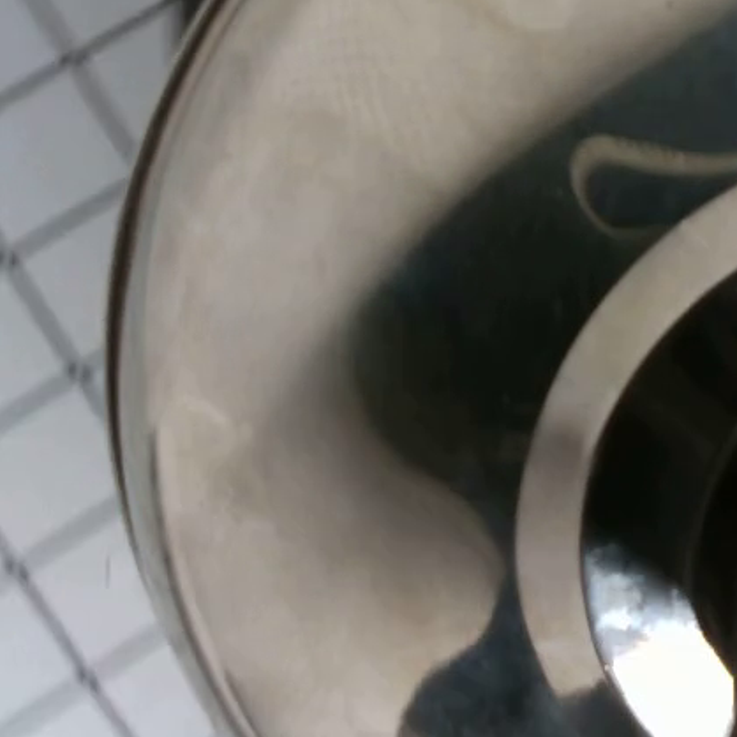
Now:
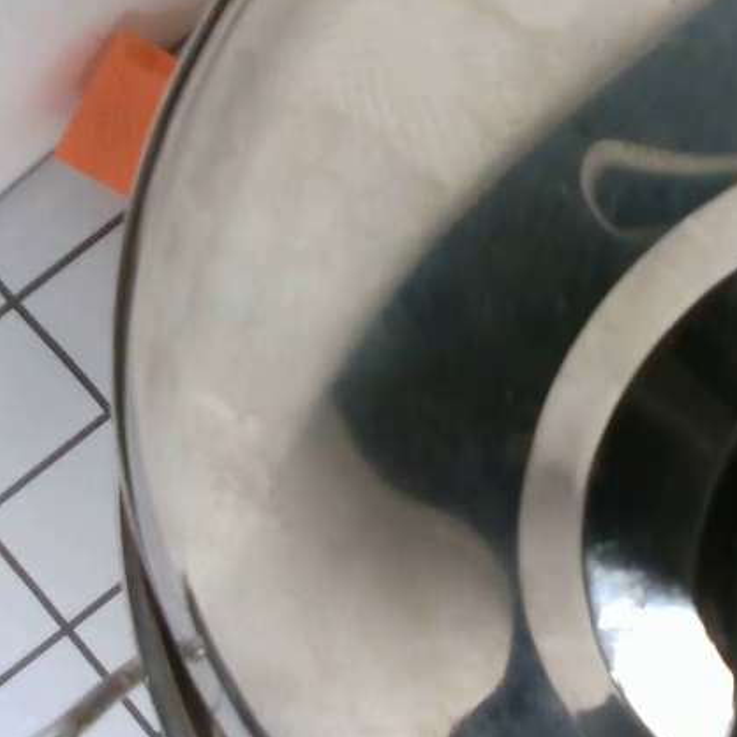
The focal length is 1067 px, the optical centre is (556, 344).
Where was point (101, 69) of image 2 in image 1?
out of view
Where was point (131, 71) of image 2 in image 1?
out of view
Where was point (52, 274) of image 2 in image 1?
out of view
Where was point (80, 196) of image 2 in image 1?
out of view
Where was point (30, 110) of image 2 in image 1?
out of view
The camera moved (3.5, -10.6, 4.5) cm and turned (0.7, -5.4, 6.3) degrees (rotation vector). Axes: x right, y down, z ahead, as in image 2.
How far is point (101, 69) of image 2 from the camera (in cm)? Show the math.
In image 1: out of view, so can't triangulate
Depth ≈ 24.6 cm
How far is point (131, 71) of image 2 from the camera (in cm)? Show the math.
In image 1: out of view, so can't triangulate
Depth ≈ 24.6 cm
